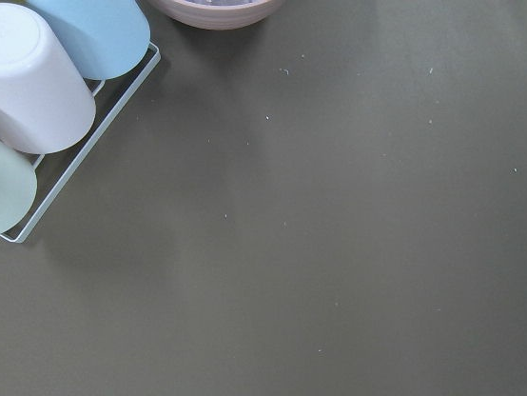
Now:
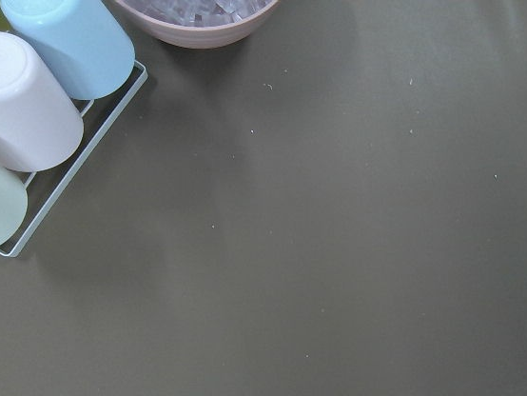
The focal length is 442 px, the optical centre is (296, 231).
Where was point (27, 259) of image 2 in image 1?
[33, 245]
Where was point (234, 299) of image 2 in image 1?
[246, 290]
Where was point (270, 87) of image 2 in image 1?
[286, 72]
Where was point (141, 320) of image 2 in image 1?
[150, 310]
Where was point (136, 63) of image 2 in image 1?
[150, 44]
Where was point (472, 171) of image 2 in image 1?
[491, 165]
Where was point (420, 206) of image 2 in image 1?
[438, 199]
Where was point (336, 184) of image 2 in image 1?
[352, 174]
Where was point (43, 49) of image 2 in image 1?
[57, 23]
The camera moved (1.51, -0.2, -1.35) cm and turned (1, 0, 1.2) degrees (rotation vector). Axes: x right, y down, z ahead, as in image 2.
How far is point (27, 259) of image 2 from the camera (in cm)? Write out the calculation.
Match in image 1: (33, 245)
Lens distortion: small
With the camera's turn undone = (33, 245) rotated by (-1, 0, -1.2) degrees = (33, 258)
Disparity in x = 33 - 27 = 6 px, too small to triangulate
Depth ≈ 42.3 cm
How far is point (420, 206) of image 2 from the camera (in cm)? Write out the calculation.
Match in image 1: (438, 199)
Lens distortion: small
With the camera's turn undone = (438, 199) rotated by (-1, 0, -1.2) degrees = (437, 204)
Disparity in x = 437 - 420 = 17 px
Pixels from centre = 437 - 296 = 141 px
Depth = (focal length · move right - pixels from centre · move ahead) / disparity = (442 · 1.51 - 141 · (-1.35)) / 17 = (667.42 - (-190.35)) / 17 = 857.77 / 17 = 50.5 cm
